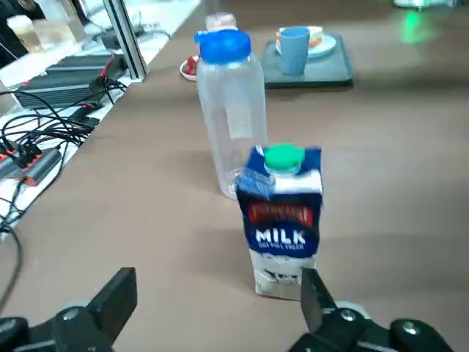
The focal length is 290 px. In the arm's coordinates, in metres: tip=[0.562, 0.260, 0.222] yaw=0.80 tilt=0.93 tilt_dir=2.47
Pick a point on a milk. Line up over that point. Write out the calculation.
Milk: pixel (282, 226)
Spot straight below the gripper: below the picture
Gap right in the picture ~ 0.040 m
Gap up in the picture ~ 0.082 m
Picture right, in the arm's axes = (cos(yaw), sin(yaw)) = (cos(0.80), sin(0.80)) = (0.697, 0.717)
Picture up, in the arm's axes = (-sin(yaw), cos(yaw)) = (-0.717, 0.697)
Move = gap right * picture right + gap up * picture up = 0.040 * (0.697, 0.717) + 0.082 * (-0.717, 0.697) = (-0.031, 0.086) m
Goal = tip + move = (0.562, 0.260) + (-0.031, 0.086) = (0.531, 0.346) m
Length of the move = sqrt((-0.031)**2 + 0.086**2) = 0.091 m
Lined up before moving (within 0.02 m)? 0.091 >= 0.02, so no
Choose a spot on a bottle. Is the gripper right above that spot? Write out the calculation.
Bottle: pixel (232, 116)
Spot straight below the gripper: below the picture
Gap right in the picture ~ -0.008 m
Gap up in the picture ~ 0.257 m
Picture right, in the arm's axes = (cos(yaw), sin(yaw)) = (cos(0.80), sin(0.80)) = (0.697, 0.717)
Picture up, in the arm's axes = (-sin(yaw), cos(yaw)) = (-0.717, 0.697)
Move = gap right * picture right + gap up * picture up = -0.008 * (0.697, 0.717) + 0.257 * (-0.717, 0.697) = (-0.190, 0.173) m
Goal = tip + move = (0.562, 0.260) + (-0.190, 0.173) = (0.372, 0.433) m
Length of the move = sqrt((-0.190)**2 + 0.173**2) = 0.257 m
Lined up (within 0.02 m)? 0.257 >= 0.02, so no
